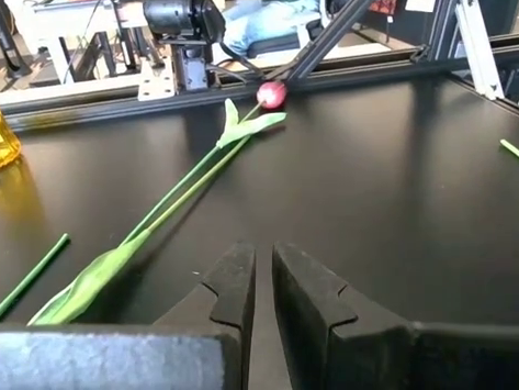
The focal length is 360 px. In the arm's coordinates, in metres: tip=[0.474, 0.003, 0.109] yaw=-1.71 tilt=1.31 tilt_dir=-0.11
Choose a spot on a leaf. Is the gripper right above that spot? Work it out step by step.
Leaf: pixel (249, 126)
Going straight down, the gripper lands: below the picture
Offset right in the picture ≈ -0.004 m
Offset up in the picture ≈ 0.297 m
Picture right, in the arm's axes = (cos(yaw), sin(yaw)) = (cos(-1.71), sin(-1.71)) = (-0.139, -0.990)
Picture up, in the arm's axes = (-sin(yaw), cos(yaw)) = (0.990, -0.139)
Move = offset right × picture right + offset up × picture up = -0.004 × (-0.139, -0.990) + 0.297 × (0.990, -0.139) = (0.295, -0.037) m
Target = tip + move = (0.474, 0.003) + (0.295, -0.037) = (0.769, -0.034) m
Length of the move = √(0.295² + (-0.037)²) = 0.297 m
Lined up (within 0.02 m)? 0.297 ≥ 0.02, so no
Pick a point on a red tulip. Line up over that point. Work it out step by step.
Red tulip: pixel (271, 92)
Going straight down, the gripper lands: below the picture
Offset right in the picture ≈ 0.028 m
Offset up in the picture ≈ 0.371 m
Picture right, in the arm's axes = (cos(yaw), sin(yaw)) = (cos(-1.71), sin(-1.71)) = (-0.139, -0.990)
Picture up, in the arm's axes = (-sin(yaw), cos(yaw)) = (0.990, -0.139)
Move = offset right × picture right + offset up × picture up = 0.028 × (-0.139, -0.990) + 0.371 × (0.990, -0.139) = (0.363, -0.079) m
Target = tip + move = (0.474, 0.003) + (0.363, -0.079) = (0.837, -0.076) m
Length of the move = √(0.363² + (-0.079)²) = 0.371 m
Lined up to begin with (within 0.02 m)? 0.371 ≥ 0.02, so no
